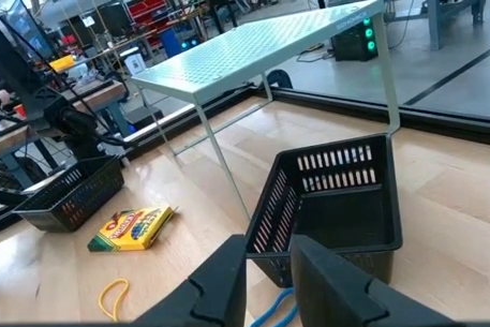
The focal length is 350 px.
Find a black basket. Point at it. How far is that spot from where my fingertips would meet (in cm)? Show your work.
Where the fingertips would meet: at (273, 251), depth ≈ 10.9 cm
Black basket: at (328, 199), depth ≈ 36.1 cm
Ahead = object depth - fingertip depth = 36.1 - 10.9 = 25.2 cm
Right of the fingertips ≈ 8.2 cm
Down from the fingertips ≈ -1.0 cm
Straight-line distance = √(ahead² + right² + down²) = √(25.2² + 8.2² + (-1.0)²) = 26.5 cm
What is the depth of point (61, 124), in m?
0.62
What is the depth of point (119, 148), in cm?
71.5
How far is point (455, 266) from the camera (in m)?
0.25
